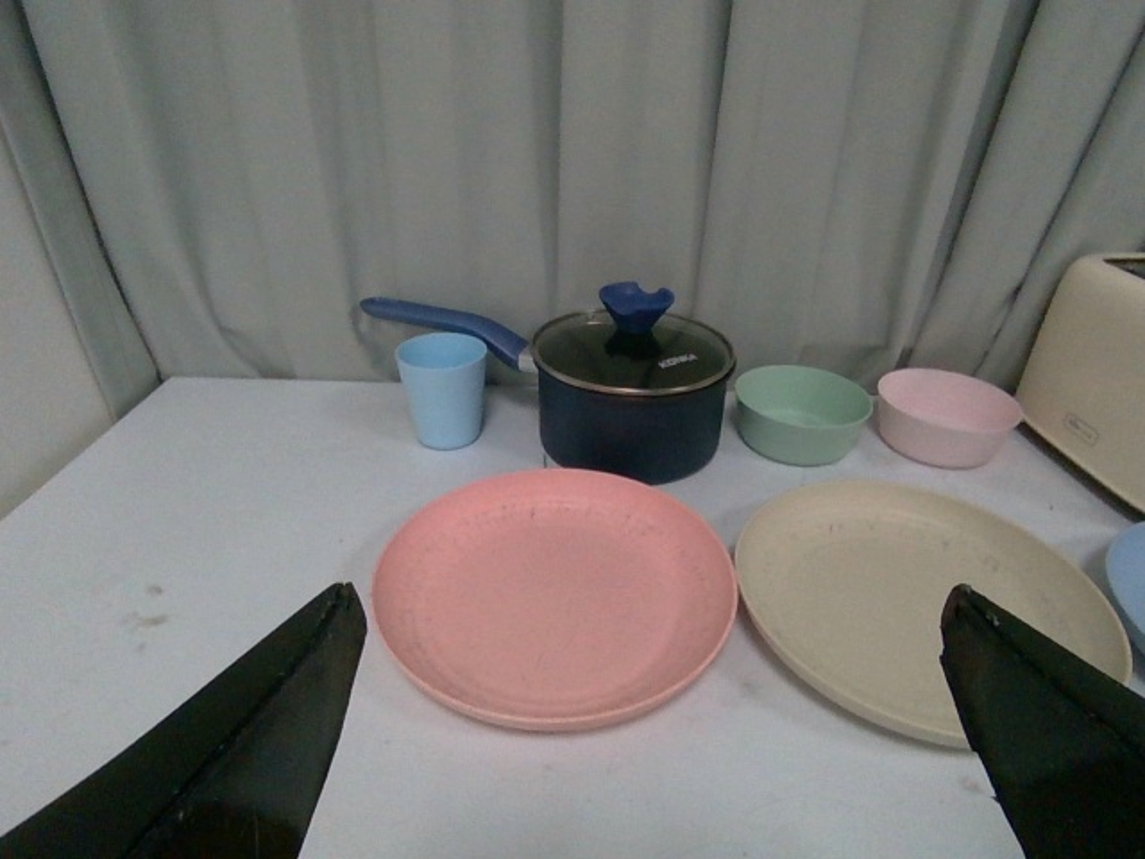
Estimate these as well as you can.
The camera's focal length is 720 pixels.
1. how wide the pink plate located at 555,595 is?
8.6 inches
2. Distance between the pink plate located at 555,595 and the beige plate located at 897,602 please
8.7 inches
